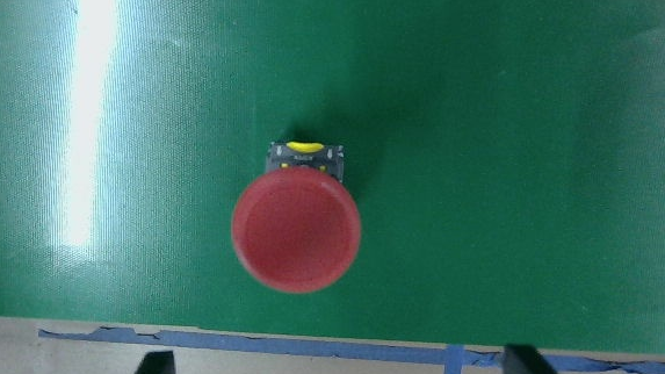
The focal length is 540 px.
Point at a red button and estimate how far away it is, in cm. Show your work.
Position in the image: (295, 220)
Endpoints: (232, 229), (360, 229)
Apparent size = 360 - 232 = 128 px
Physical size ~ 4.3 cm
Distance = focal length * physical size / apparent size = 540 * 4.3 / 128 = 18.1 cm
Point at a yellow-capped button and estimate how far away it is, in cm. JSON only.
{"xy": [300, 146], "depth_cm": 22.0}
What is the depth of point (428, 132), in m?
0.226
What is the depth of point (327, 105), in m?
0.227
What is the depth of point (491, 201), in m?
0.230
